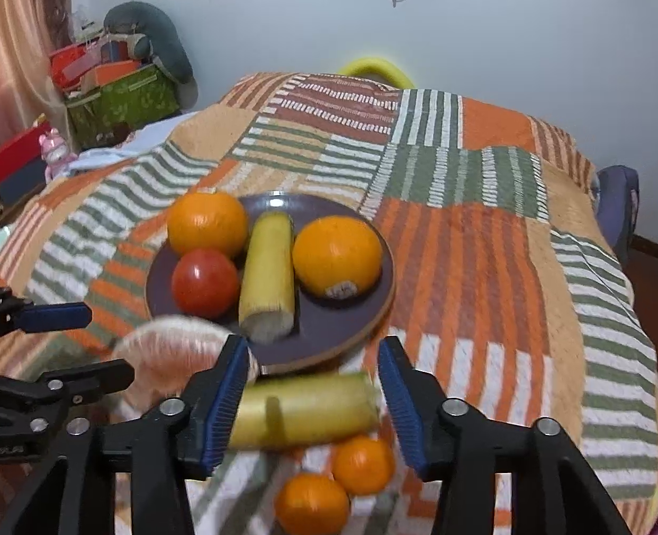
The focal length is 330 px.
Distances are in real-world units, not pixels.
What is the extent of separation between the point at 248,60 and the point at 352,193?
48.99 inches

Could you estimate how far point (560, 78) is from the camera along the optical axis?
0.827 metres

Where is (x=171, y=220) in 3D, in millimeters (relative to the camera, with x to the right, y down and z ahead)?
(-124, -38, 236)

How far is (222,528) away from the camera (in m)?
0.127

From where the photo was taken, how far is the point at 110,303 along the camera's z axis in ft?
0.754

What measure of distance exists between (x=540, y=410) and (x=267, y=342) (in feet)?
0.628

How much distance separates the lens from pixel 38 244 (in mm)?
269

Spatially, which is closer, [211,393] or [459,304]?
[211,393]

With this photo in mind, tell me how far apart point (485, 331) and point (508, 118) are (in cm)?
38.3

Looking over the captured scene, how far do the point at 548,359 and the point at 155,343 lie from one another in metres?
0.258

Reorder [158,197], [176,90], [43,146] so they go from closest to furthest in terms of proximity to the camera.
[158,197] → [43,146] → [176,90]

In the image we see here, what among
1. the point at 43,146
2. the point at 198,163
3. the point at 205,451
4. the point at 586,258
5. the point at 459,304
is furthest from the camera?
the point at 43,146

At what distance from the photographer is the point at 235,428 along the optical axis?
0.495ft

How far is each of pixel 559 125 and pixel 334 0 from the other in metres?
0.982

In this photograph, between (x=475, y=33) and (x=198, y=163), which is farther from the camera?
(x=475, y=33)

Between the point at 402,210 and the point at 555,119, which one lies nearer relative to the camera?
the point at 402,210

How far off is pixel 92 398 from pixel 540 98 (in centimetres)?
140.1

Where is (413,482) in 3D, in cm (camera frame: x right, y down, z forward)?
(4.9, 12.2, 15.2)

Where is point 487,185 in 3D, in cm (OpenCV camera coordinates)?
(18.3, -9.3, 33.6)

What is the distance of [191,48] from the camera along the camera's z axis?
1.210m

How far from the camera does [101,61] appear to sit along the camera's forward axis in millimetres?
1008

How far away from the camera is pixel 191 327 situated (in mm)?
167

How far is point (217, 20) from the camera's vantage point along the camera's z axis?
108.3cm
